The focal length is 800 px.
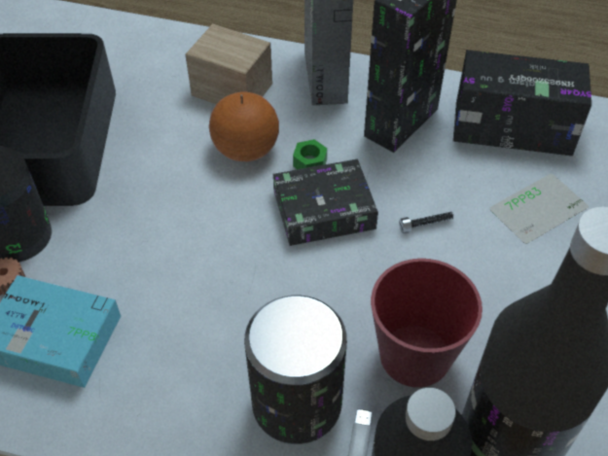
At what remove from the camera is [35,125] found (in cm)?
85.8

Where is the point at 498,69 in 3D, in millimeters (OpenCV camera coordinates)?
(197, -160, 807)

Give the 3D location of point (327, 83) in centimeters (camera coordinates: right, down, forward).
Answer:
(2.5, -15.5, 85.7)

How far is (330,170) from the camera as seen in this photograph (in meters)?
0.785

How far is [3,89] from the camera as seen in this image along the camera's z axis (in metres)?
0.884

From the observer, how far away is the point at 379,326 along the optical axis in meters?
0.610

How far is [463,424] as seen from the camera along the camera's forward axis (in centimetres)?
53.4

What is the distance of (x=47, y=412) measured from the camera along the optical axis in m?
0.657

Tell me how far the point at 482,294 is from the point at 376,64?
0.239 meters

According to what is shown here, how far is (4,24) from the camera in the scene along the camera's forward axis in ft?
3.179

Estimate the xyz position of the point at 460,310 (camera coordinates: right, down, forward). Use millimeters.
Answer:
(129, 68, 655)

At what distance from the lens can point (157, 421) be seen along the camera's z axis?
0.652 m

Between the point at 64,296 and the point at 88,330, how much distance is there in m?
0.043

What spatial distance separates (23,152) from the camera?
0.834 meters

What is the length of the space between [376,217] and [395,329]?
116 millimetres
